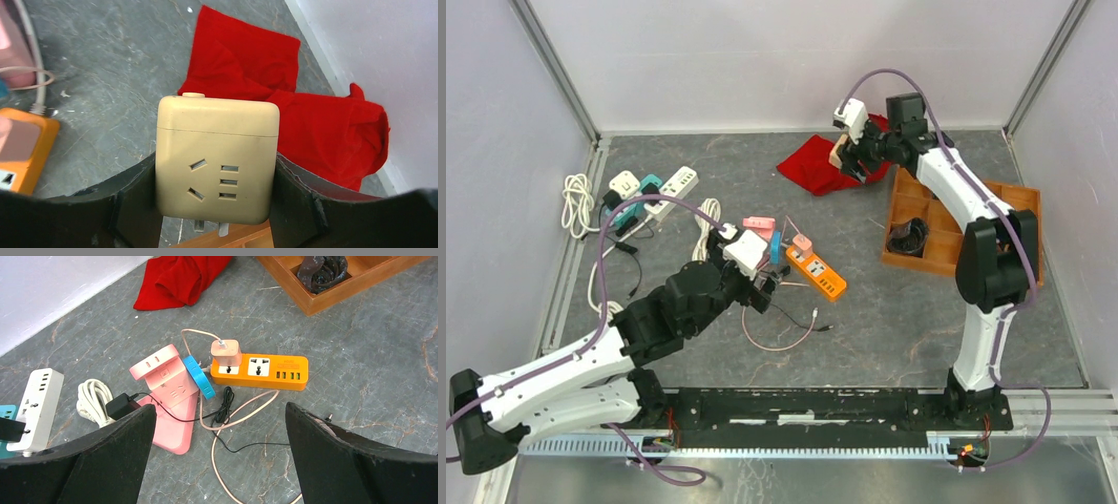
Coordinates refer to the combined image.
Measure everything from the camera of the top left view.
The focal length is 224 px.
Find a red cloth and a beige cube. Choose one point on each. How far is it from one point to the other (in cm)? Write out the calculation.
Red cloth: pixel (310, 124), depth ≈ 26.7 cm
Beige cube: pixel (217, 155), depth ≈ 9.6 cm
Difference across the image ≈ 11.2 cm
Depth difference = 26.7 − 9.6 = 17.1 cm
Total distance = √(difference across the image² + depth difference²) = √(11.2² + 17.1²) = 20.4 cm
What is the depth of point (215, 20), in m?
0.32
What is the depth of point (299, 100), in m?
0.28
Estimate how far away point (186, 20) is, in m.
0.32
